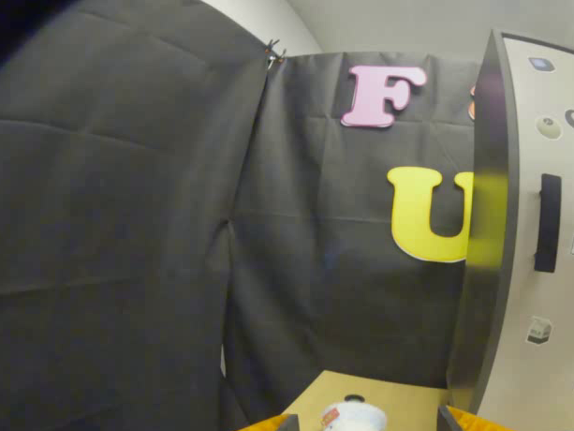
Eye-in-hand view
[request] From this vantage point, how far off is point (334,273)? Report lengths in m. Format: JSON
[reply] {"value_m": 0.929}
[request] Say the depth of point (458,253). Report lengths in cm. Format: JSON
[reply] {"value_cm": 76.7}
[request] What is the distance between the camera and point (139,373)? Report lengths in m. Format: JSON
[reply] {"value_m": 0.666}
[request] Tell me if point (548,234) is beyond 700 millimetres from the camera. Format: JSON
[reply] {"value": false}
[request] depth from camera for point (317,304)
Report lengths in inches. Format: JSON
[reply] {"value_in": 37.1}
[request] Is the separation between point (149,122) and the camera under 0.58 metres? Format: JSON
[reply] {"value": false}
